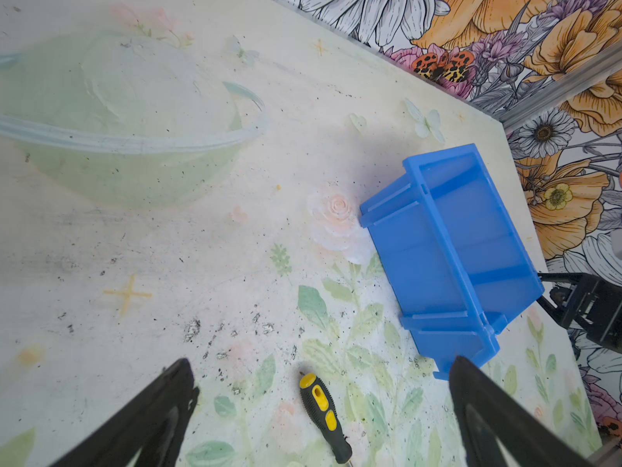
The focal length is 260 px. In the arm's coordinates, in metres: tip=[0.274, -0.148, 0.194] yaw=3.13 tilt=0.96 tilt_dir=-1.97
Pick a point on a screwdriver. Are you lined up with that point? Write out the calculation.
Screwdriver: at (315, 394)
Where the gripper would land, going straight down: (227, 356)
Offset right in the picture: about 0.081 m
Offset up in the picture: about -0.033 m
Picture right, in the arm's axes = (cos(yaw), sin(yaw)) = (cos(3.13), sin(3.13)) = (-1.000, 0.012)
Picture up, in the arm's axes = (-sin(yaw), cos(yaw)) = (-0.012, -1.000)
Move = offset right * picture right + offset up * picture up = 0.081 * (-1.000, 0.012) + (-0.033) * (-0.012, -1.000) = (-0.081, 0.034) m
Goal = tip + move = (0.274, -0.148) + (-0.081, 0.034) = (0.193, -0.114) m
Length of the move = sqrt((-0.081)^2 + 0.034^2) = 0.088 m
Lined up (within 0.02 m)? 0.088 >= 0.02, so no
